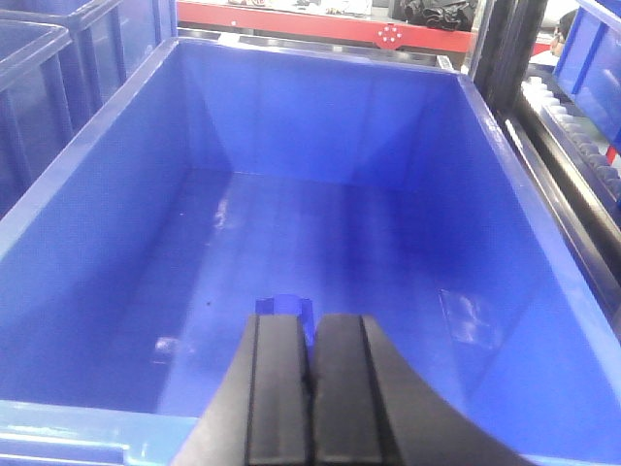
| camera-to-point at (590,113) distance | 0.924 metres |
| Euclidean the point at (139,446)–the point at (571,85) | 1.040 metres |
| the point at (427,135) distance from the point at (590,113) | 0.508 metres |
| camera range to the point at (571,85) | 0.979 metres |
